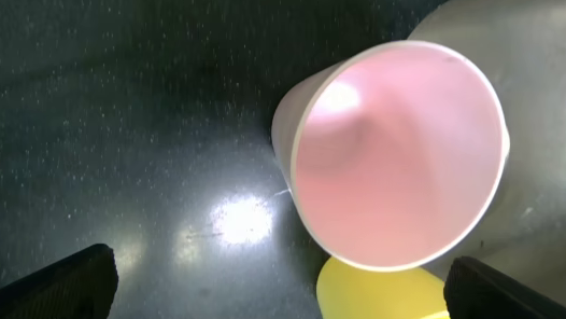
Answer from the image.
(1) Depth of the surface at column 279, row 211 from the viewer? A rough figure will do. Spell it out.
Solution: twenty centimetres
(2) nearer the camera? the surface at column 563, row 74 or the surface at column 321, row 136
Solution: the surface at column 321, row 136
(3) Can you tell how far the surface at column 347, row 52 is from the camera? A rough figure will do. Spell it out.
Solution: nineteen centimetres
